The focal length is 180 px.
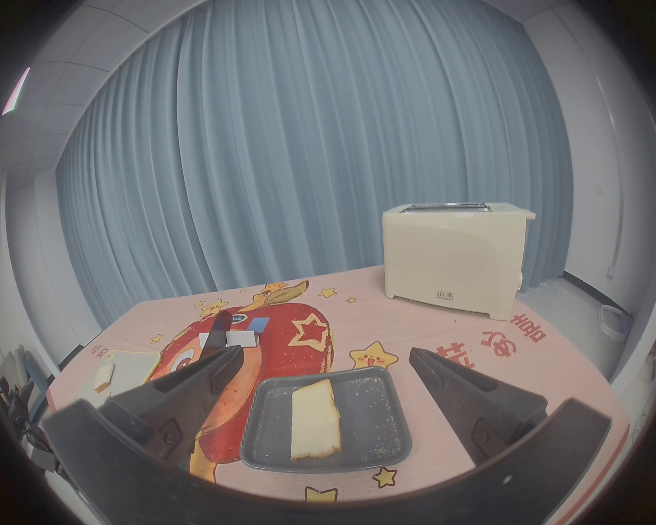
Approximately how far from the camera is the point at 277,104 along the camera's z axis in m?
0.689

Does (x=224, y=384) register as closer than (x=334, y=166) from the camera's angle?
Yes

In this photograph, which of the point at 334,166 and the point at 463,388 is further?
the point at 334,166

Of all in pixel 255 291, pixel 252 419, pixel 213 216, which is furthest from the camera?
pixel 213 216

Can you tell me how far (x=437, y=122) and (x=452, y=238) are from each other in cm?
97.8

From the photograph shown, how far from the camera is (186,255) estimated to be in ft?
3.241

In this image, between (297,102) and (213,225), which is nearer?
(297,102)

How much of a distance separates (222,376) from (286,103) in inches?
42.73

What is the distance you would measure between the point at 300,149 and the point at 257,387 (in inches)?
37.15

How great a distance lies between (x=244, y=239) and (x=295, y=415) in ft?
3.251

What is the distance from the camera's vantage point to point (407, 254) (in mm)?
273

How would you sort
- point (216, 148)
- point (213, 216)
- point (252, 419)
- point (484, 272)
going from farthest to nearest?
point (213, 216) → point (216, 148) → point (484, 272) → point (252, 419)

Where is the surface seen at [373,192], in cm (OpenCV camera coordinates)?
(23.3, -35.8, 84.7)

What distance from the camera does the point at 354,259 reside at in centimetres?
99.2

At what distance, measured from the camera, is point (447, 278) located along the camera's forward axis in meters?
0.239

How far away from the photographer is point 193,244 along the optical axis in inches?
37.29

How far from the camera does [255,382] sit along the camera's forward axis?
20.2 centimetres

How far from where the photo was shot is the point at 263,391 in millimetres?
180

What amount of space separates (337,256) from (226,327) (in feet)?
2.488

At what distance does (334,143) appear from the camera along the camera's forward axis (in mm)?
781

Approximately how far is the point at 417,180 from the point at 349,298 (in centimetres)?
82.8

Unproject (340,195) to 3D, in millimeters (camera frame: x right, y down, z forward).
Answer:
(65, -345, 870)

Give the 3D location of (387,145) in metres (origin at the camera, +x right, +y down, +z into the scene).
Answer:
(0.311, -0.609, 0.790)
